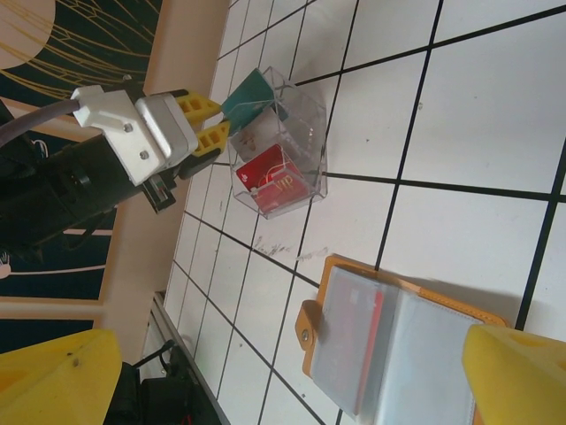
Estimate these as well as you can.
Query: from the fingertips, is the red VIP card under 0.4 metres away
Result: yes
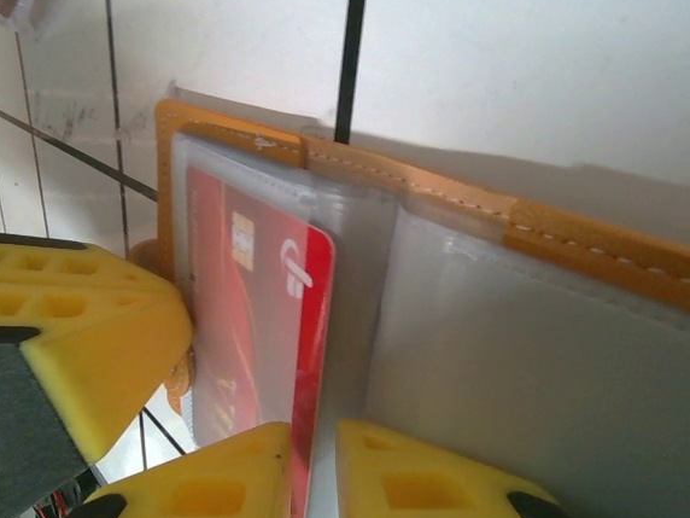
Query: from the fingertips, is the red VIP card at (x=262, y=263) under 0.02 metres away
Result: no
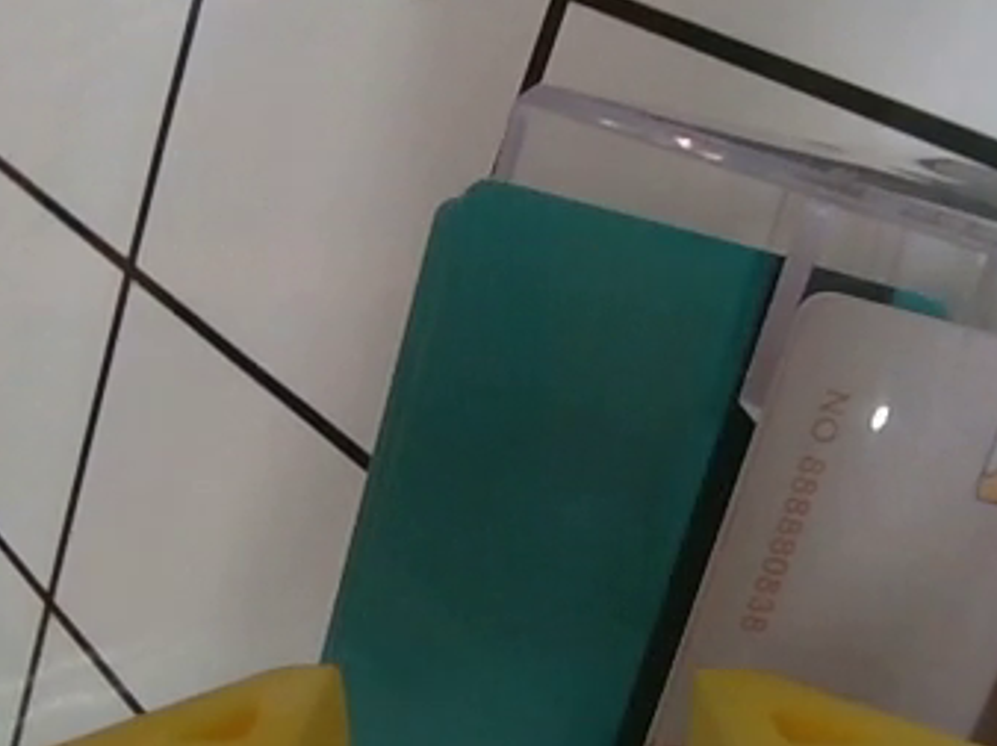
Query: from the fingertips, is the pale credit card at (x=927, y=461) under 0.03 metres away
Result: no
